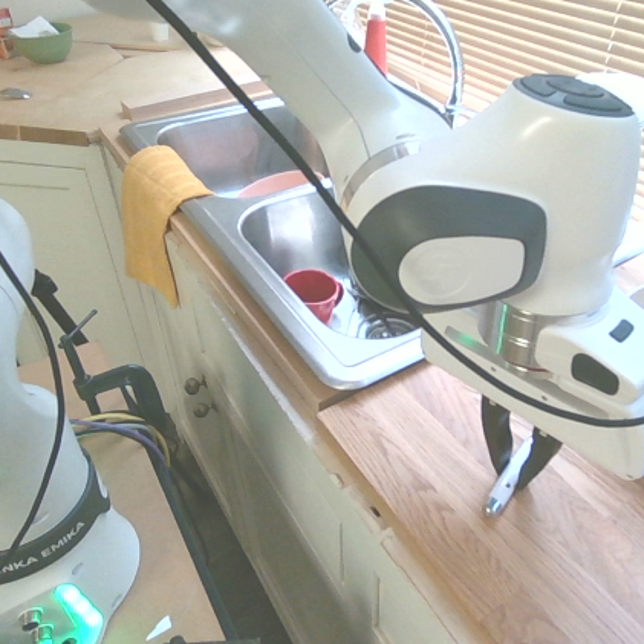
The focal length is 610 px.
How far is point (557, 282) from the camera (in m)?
0.366
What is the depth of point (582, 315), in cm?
37.8
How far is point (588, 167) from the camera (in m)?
0.322
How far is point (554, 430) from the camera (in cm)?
44.5
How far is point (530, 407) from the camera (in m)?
0.454
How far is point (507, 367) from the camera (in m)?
0.455
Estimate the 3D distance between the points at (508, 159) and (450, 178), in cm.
3.2
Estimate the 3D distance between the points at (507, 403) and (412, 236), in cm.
21.3
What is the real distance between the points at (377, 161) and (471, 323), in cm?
16.7
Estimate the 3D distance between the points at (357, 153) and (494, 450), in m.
0.291
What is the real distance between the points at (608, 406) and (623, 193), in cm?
14.6
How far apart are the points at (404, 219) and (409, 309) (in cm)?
6.2
